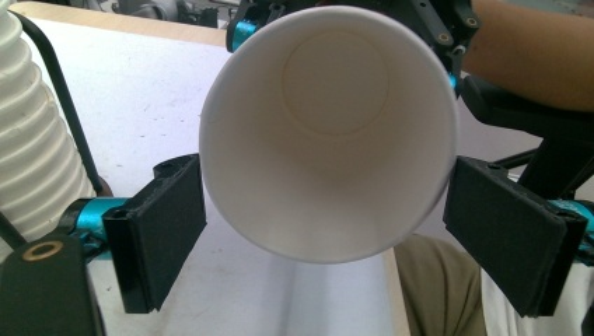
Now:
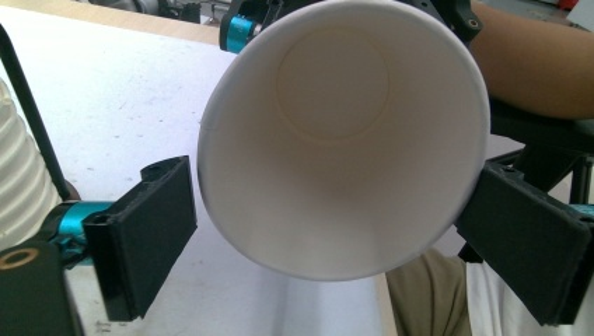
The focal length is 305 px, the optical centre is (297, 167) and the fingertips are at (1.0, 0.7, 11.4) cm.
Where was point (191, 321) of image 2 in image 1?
[212, 302]
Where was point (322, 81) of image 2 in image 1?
[329, 79]
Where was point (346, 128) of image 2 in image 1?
[352, 122]
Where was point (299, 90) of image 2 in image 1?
[307, 87]
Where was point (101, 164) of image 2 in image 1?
[129, 161]
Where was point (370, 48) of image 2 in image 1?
[372, 47]
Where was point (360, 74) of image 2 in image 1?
[364, 72]
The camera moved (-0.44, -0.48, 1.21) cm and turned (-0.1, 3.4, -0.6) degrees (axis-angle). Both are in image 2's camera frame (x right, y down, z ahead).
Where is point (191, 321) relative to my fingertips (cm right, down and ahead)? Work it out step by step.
Match in image 1: (212, 302)
Lens distortion: small
Without the rotation = (212, 302) rotated by (0.1, -3.4, 0.6) degrees = (191, 303)
Shift in y = 303 - 321 = -18 px
Pixels from centre = 303 - 167 = 136 px
Depth = (focal length · move down - pixels from centre · move ahead) / shift = (305 · (-0.48) - 136 · 1.21) / (-18) = (-146.4 - 164.56) / (-18) = -310.96 / (-18) = 17.3 cm
Right of the camera = (x - centre x) · depth / focal length = (191 - 297) · 17.3 / 305 = -6.0 cm
Down from the camera = (y - centre y) · depth / focal length = (321 - 167) · 17.3 / 305 = 8.7 cm
From the fingertips = (right, down, depth) - fingertips = (-6.0, 8.7, 17.3) - (1.0, 0.7, 11.4) = (-7.0, 8.0, 5.9) cm
Between the fingers? no
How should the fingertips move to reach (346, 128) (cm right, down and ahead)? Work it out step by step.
Match in image 1: (352, 122)
Lens distortion: small
Without the rotation = (352, 122) rotated by (0.1, -3.4, 0.6) degrees = (334, 122)
Shift in x = 334 - 346 = -12 px
Pixels from centre = 334 - 297 = 37 px
Depth = (focal length · move right - pixels from centre · move ahead) / shift = (305 · (-0.44) - 37 · 1.21) / (-12) = (-134.2 - 44.77) / (-12) = -178.97 / (-12) = 14.9 cm
Right of the camera = (x - centre x) · depth / focal length = (346 - 297) · 14.9 / 305 = 2.4 cm
Down from the camera = (y - centre y) · depth / focal length = (128 - 167) · 14.9 / 305 = -1.9 cm
From the fingertips = (right, down, depth) - fingertips = (2.4, -1.9, 14.9) - (1.0, 0.7, 11.4) = (1.4, -2.6, 3.5) cm
Between the fingers? no
